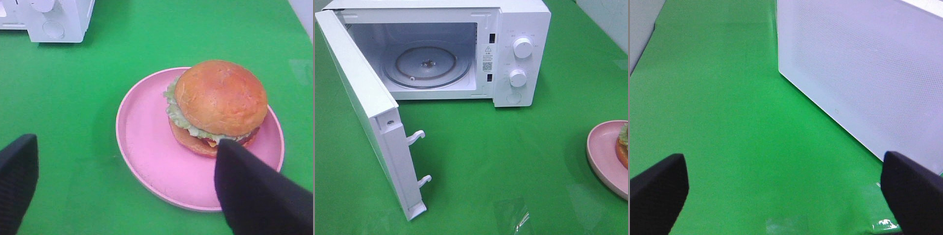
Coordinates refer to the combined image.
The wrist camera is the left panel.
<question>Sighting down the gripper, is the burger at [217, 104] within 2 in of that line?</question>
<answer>No</answer>
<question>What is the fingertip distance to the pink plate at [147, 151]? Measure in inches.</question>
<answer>10.3 in from the fingertips.</answer>
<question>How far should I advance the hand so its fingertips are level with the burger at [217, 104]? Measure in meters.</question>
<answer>About 0.180 m.</answer>
